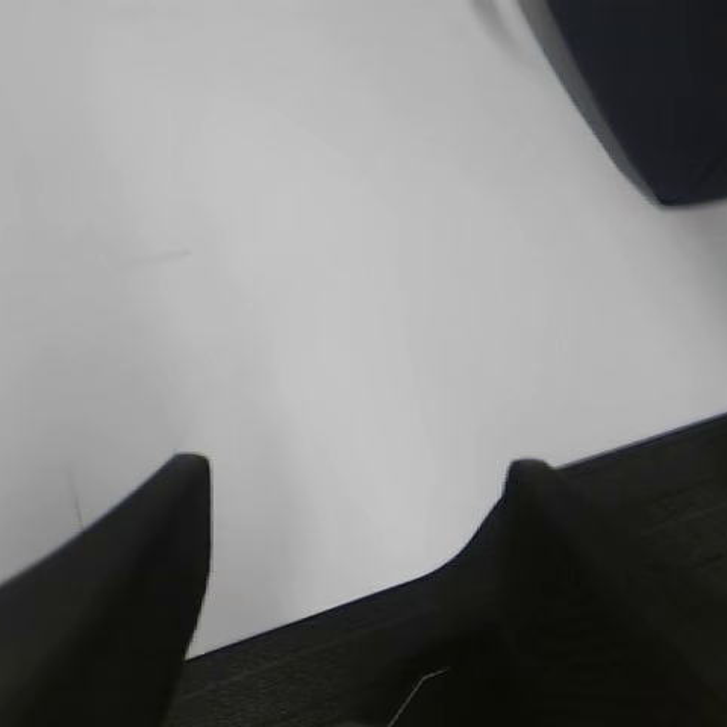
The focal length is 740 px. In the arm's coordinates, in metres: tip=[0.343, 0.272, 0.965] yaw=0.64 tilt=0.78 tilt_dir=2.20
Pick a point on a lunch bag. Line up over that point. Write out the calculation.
Lunch bag: pixel (691, 84)
Spot straight below the gripper: (349, 629)
Gap right in the picture ~ 0.169 m
Gap up in the picture ~ 0.257 m
Picture right, in the arm's axes = (cos(yaw), sin(yaw)) = (cos(0.64), sin(0.64)) = (0.802, 0.597)
Picture up, in the arm's axes = (-sin(yaw), cos(yaw)) = (-0.597, 0.802)
Move = gap right * picture right + gap up * picture up = 0.169 * (0.802, 0.597) + 0.257 * (-0.597, 0.802) = (-0.018, 0.307) m
Target = tip + move = (0.343, 0.272) + (-0.018, 0.307) = (0.325, 0.579) m
Distance to move = sqrt((-0.018)**2 + 0.307**2) = 0.308 m
Lined up already (within 0.02 m)? 0.308 >= 0.02, so no
